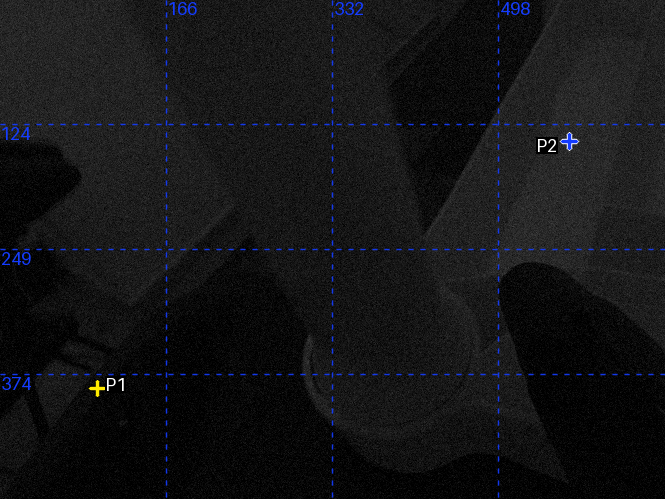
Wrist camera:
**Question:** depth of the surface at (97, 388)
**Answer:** 62 millimetres

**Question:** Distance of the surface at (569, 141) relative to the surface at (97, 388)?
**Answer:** 347 millimetres

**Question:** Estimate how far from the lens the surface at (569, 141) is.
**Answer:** 318 millimetres

